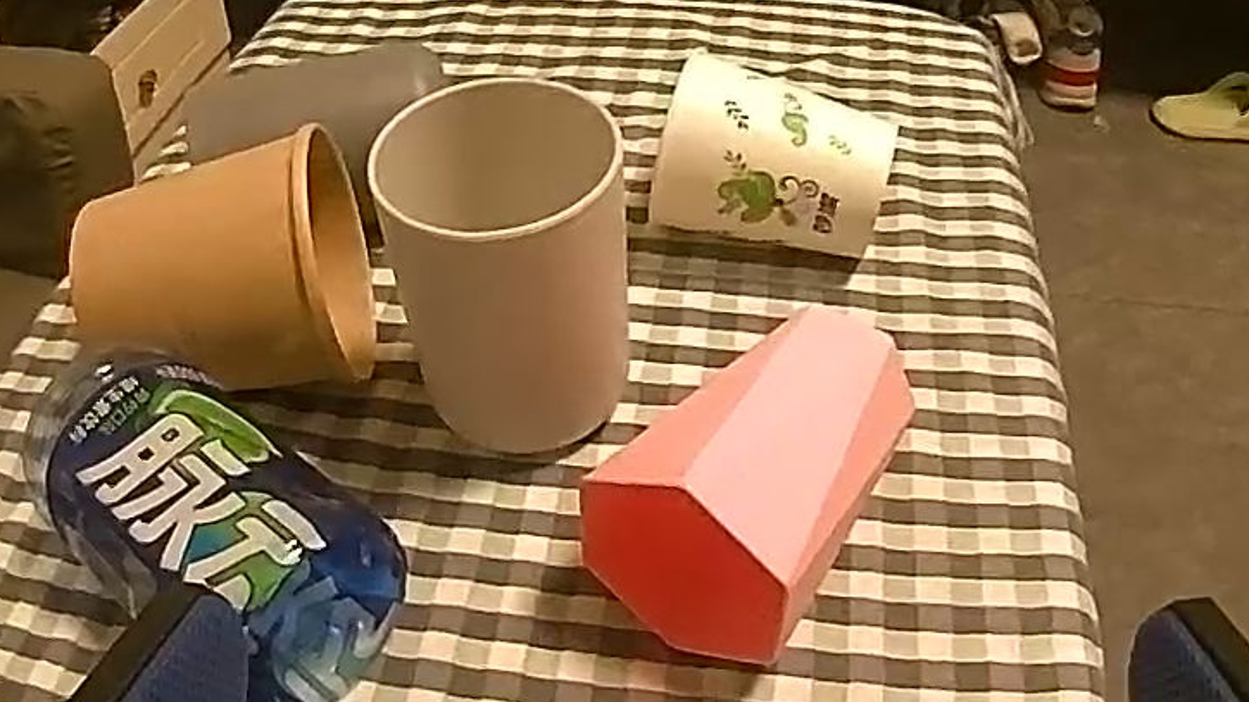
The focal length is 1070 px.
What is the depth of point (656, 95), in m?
0.491
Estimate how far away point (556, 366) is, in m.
0.307
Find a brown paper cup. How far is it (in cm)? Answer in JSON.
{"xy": [226, 254], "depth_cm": 30.4}
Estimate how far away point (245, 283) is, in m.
0.304
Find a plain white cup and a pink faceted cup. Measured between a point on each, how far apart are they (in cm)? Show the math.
Plain white cup: at (506, 276), depth ≈ 27.6 cm
Pink faceted cup: at (754, 487), depth ≈ 25.7 cm
Gap across the image ≈ 8.2 cm
Depth gap = 27.6 - 25.7 = 1.9 cm
Distance = √(gap across the image² + depth gap²) = √(8.2² + 1.9²) = 8.4 cm
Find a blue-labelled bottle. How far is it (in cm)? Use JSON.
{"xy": [221, 530], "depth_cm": 23.8}
